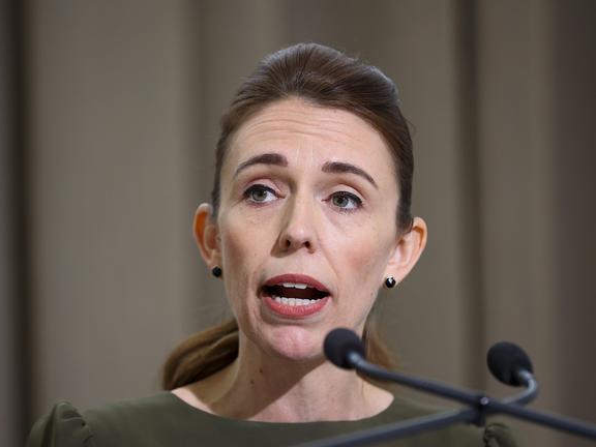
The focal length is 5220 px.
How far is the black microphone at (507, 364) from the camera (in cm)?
340.6
